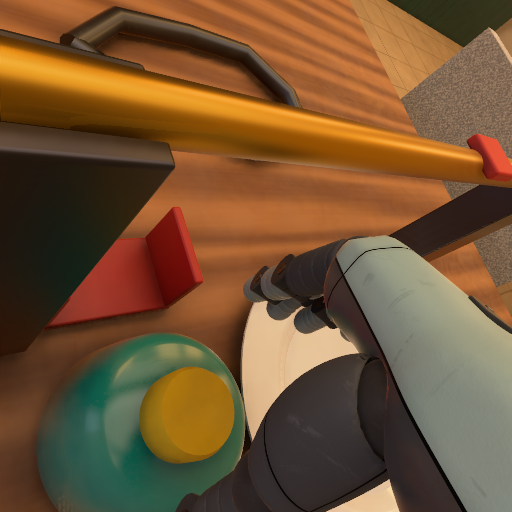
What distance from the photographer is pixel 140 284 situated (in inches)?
11.76

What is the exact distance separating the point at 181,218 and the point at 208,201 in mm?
102

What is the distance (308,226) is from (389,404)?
1.238 ft

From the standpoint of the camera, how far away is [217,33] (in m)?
0.51

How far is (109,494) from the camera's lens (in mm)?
193

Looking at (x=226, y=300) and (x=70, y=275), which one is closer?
(x=70, y=275)

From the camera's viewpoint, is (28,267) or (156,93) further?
(28,267)

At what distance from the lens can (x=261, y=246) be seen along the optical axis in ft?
1.31

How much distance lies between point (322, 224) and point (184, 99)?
0.37 m

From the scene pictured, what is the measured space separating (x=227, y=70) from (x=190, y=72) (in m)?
0.06

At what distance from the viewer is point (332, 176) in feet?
1.74

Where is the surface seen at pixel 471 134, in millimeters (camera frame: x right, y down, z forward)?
(453, -255, 898)

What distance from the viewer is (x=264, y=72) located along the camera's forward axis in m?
0.50

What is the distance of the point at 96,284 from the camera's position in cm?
27.9

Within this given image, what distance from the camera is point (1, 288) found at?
14.9 cm

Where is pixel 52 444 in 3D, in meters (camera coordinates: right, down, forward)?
(-0.102, 0.095, 0.214)

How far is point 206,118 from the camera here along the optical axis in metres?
0.12

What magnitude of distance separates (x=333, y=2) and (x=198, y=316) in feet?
2.36

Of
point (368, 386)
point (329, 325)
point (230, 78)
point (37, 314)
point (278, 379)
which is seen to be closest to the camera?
point (368, 386)

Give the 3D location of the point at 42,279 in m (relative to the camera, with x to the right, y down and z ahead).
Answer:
(-0.077, 0.008, 0.154)

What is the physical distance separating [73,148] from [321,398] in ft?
0.26

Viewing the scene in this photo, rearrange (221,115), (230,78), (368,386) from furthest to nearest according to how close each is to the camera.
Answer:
(230,78), (221,115), (368,386)

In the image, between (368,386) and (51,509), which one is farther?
(51,509)
